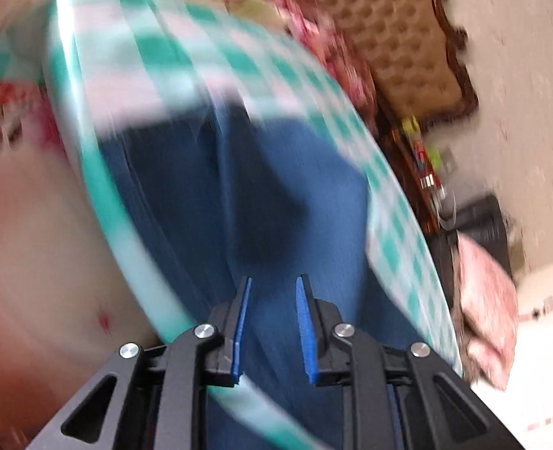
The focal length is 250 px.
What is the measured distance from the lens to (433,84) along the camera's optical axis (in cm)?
104.0

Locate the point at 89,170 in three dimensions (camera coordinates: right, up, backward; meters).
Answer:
(-0.110, 0.031, -0.114)

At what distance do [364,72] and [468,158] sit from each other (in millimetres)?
849

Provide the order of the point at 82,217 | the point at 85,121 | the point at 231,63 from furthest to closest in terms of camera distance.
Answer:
the point at 231,63 → the point at 82,217 → the point at 85,121

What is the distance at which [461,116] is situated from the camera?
105.6 centimetres

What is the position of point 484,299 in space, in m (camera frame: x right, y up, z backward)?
(0.858, -0.311, -0.733)

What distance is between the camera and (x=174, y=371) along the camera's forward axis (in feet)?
0.187

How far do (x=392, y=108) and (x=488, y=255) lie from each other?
982 mm

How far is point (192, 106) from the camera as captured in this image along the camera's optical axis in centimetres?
18.3

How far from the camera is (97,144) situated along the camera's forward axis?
0.118 meters

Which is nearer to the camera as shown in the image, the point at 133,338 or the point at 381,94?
the point at 133,338

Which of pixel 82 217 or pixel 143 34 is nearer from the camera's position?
pixel 143 34

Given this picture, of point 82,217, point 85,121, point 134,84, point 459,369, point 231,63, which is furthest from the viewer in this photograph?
point 459,369

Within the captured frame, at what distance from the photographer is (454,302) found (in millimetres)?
811

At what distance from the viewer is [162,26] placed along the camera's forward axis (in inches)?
7.32

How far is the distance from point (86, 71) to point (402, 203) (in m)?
0.624

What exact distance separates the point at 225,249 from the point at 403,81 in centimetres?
148.3

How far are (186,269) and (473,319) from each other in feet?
3.630

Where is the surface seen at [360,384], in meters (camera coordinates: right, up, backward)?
(0.022, -0.042, -0.053)

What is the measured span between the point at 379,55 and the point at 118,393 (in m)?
1.622

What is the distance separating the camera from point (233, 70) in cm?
24.8

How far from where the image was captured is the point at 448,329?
58.4 centimetres

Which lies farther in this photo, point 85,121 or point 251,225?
point 251,225
